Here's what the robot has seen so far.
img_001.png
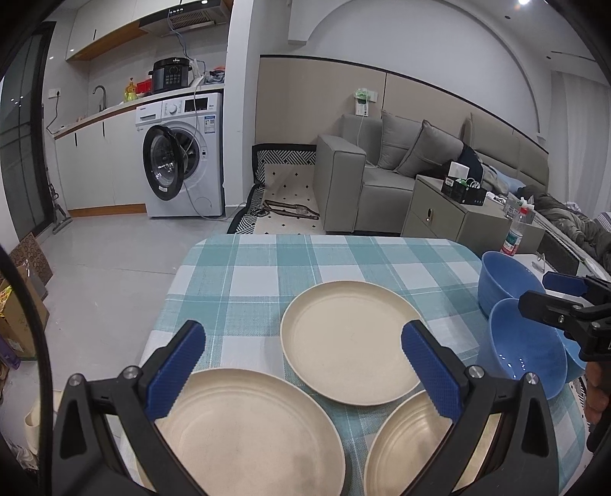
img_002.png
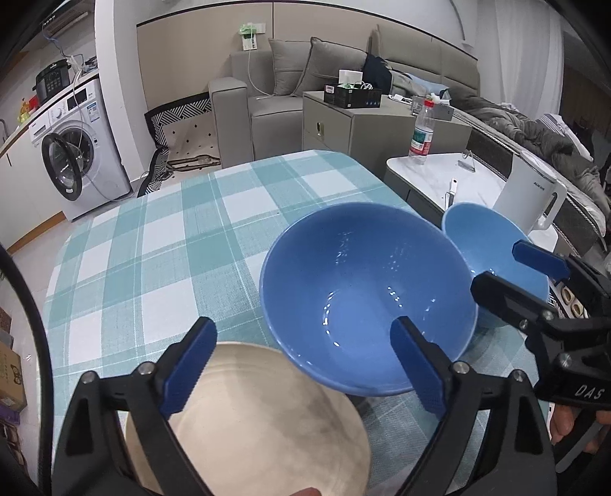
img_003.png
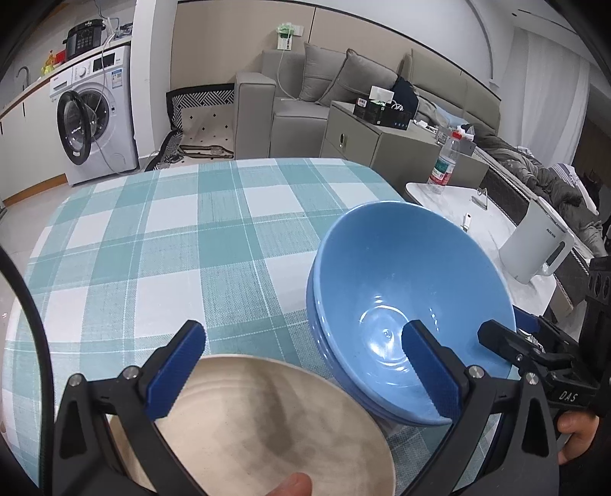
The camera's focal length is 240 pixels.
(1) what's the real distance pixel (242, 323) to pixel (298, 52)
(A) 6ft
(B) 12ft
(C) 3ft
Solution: (A) 6ft
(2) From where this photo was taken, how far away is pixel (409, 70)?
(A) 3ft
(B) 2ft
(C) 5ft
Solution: (C) 5ft
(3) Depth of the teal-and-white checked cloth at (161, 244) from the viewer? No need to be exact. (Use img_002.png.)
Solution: 1ft
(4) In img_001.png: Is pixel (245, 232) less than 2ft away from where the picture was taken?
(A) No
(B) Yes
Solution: (A) No
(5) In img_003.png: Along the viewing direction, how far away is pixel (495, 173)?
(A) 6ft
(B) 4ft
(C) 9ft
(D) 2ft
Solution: (B) 4ft
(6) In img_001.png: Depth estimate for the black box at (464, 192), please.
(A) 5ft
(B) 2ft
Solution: (B) 2ft
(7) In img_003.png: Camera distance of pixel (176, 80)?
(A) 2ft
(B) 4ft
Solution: (B) 4ft
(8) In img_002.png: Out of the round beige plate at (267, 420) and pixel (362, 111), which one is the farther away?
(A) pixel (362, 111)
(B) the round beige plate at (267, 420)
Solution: (A) pixel (362, 111)
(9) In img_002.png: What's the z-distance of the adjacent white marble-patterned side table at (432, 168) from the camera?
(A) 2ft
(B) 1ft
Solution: (A) 2ft
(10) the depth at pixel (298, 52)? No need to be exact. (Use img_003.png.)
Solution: 4ft
